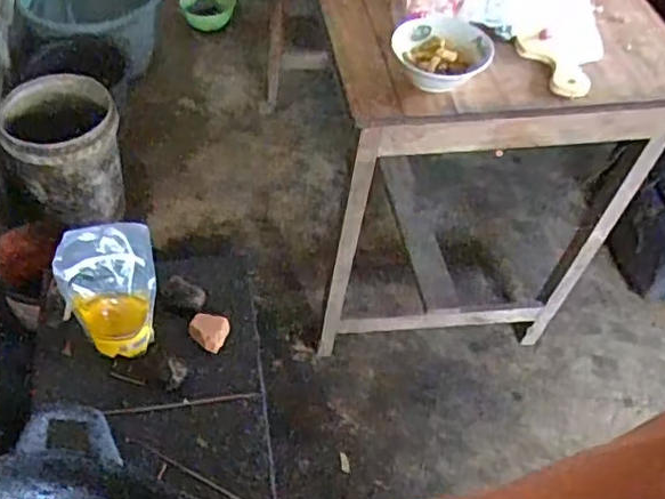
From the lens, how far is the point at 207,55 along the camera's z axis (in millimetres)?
2565

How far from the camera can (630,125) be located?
131.5 cm

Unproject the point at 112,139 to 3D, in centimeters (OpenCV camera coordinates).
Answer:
(-59.6, -29.6, 180.4)

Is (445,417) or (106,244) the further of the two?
(445,417)

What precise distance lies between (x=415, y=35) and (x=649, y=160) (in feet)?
1.774

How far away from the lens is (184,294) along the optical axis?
1.192 m

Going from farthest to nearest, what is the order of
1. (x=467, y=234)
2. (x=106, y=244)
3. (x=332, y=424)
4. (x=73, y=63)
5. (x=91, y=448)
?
(x=73, y=63) > (x=467, y=234) > (x=332, y=424) > (x=106, y=244) > (x=91, y=448)

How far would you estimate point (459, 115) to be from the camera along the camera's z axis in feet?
3.949

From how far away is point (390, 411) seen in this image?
67.47 inches

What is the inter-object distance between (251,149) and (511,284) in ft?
2.961

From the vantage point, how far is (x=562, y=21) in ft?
4.328

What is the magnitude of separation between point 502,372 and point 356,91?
37.89 inches

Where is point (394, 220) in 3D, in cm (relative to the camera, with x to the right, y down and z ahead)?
(16.4, -7.3, 199.8)

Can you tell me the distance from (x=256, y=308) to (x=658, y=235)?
1.058 m

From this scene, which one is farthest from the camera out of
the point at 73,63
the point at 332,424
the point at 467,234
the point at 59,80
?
the point at 73,63

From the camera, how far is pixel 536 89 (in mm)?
1228

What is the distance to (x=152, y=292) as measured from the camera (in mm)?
1053

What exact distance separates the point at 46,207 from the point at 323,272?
81.3cm

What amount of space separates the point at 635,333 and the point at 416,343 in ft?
2.124

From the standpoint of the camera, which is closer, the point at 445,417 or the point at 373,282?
the point at 445,417

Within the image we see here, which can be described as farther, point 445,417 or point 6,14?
point 6,14

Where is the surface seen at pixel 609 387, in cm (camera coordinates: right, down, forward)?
(70.4, 36.7, 187.6)

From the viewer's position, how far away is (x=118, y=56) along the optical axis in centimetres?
252.6
